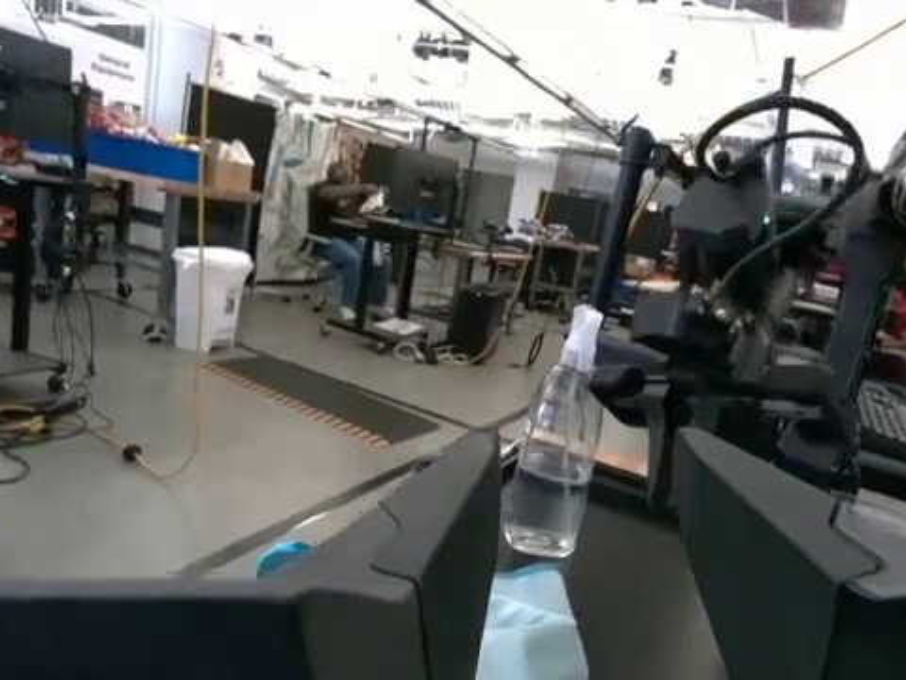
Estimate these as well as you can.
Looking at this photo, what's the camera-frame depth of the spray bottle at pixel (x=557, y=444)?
Around 59.9 centimeters.

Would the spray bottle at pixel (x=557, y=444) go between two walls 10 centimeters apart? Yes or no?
Yes.

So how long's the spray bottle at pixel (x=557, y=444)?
Looks like 25.3 centimeters.

